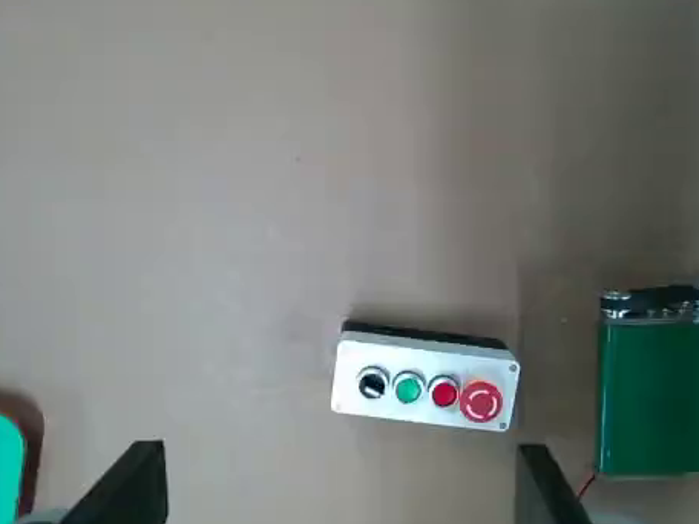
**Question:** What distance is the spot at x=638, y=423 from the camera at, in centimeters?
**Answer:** 55.5 cm

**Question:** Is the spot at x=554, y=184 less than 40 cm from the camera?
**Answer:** No

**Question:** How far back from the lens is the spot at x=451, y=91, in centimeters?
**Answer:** 56.8 cm

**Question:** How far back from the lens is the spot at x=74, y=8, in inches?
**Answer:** 22.3 in

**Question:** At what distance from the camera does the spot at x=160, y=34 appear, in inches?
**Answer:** 22.4 in

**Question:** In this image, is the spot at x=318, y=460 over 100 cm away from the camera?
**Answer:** No

